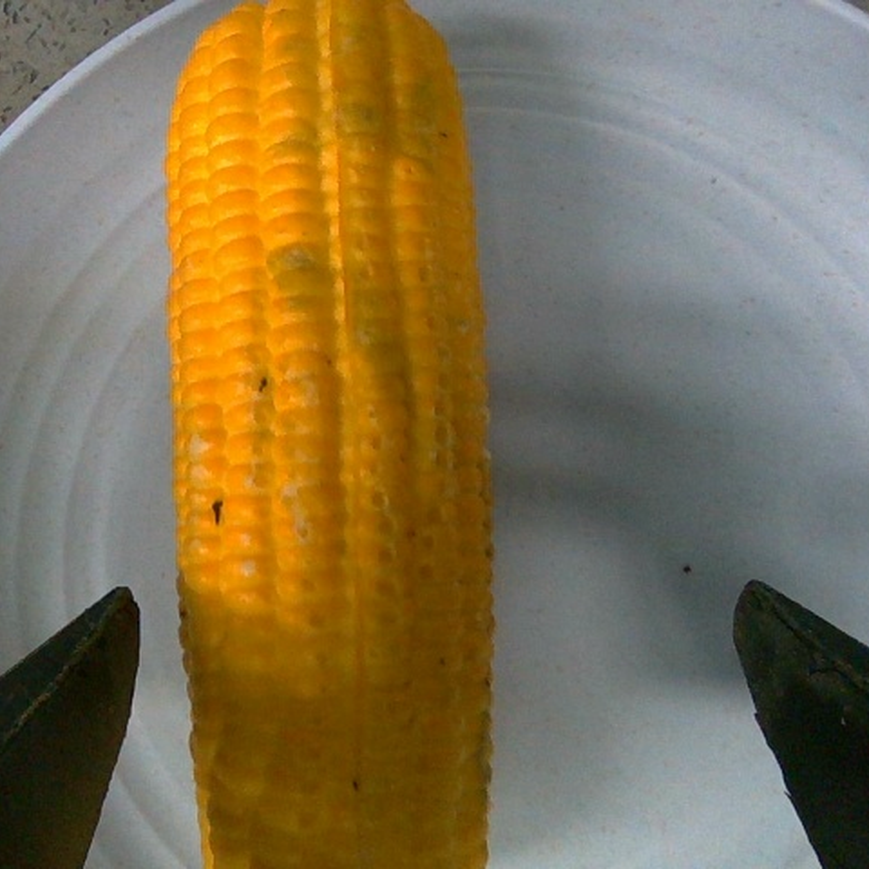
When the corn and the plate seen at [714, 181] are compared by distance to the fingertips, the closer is the corn.
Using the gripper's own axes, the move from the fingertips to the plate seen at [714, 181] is 5.6 cm right, 4.5 cm up and 6.6 cm forward.
